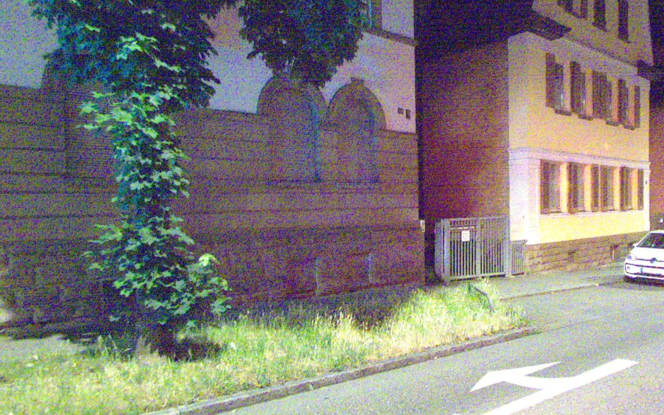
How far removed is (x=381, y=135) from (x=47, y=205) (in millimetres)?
6372

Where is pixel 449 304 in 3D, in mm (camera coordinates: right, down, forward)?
(1836, 1448, 7937)

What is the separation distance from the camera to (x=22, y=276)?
257 inches

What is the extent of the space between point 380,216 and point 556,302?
3836 millimetres

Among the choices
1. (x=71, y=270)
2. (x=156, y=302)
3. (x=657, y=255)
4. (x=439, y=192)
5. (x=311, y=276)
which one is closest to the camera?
(x=156, y=302)

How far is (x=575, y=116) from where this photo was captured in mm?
16296

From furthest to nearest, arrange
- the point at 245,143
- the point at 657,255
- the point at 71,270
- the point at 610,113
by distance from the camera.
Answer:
the point at 610,113 > the point at 657,255 > the point at 245,143 > the point at 71,270

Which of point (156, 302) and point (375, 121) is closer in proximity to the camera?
point (156, 302)

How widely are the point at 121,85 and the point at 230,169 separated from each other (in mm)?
3663

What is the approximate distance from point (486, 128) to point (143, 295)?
1309 centimetres

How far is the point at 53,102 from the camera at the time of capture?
6848 mm

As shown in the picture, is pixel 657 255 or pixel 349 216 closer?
pixel 349 216

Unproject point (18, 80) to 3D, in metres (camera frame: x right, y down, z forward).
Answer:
(-4.00, -1.55, 6.66)

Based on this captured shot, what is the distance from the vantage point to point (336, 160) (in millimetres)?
9988

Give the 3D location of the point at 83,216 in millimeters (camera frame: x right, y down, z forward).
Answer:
(-3392, 117, 7057)

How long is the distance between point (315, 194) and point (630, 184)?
14.6 metres

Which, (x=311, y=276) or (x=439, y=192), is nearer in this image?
(x=311, y=276)

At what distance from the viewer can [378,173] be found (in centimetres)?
1077

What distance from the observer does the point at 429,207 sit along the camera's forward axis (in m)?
17.4

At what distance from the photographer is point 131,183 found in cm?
460

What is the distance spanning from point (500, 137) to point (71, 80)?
12.9 meters

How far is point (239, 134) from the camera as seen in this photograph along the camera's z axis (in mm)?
8635

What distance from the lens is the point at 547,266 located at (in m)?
15.1
